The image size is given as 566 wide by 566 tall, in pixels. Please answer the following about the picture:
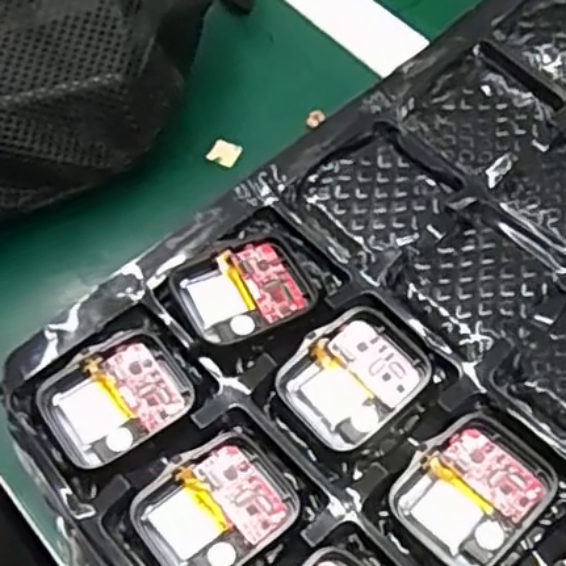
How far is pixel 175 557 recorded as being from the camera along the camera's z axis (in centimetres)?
22.0

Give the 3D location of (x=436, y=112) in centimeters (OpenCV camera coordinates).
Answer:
(6.0, -6.5, 30.6)

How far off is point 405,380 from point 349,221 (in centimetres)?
6.7

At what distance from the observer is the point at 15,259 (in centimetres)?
42.8

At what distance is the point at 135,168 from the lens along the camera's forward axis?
1.432 feet

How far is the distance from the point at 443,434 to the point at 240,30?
1.148 feet

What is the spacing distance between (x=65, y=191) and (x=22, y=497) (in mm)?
160

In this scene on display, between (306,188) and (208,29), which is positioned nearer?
(306,188)

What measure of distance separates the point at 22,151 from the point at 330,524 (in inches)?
10.37

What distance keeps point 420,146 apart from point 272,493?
0.144m

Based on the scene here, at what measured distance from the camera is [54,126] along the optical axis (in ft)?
1.327

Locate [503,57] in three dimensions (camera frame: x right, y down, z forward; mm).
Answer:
(87, -88, 313)

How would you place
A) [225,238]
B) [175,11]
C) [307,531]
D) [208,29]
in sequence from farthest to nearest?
[208,29] → [175,11] → [225,238] → [307,531]

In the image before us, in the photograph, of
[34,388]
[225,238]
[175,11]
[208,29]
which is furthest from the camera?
[208,29]

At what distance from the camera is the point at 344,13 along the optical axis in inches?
23.18

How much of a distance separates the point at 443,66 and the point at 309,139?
0.065 metres

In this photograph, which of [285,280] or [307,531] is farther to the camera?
[285,280]

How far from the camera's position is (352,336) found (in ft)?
0.823

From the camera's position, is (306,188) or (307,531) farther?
(306,188)

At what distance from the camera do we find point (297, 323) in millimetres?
255

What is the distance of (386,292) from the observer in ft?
0.859

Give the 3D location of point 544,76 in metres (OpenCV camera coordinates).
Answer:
(0.103, -0.080, 0.309)

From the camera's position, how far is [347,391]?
0.244 meters
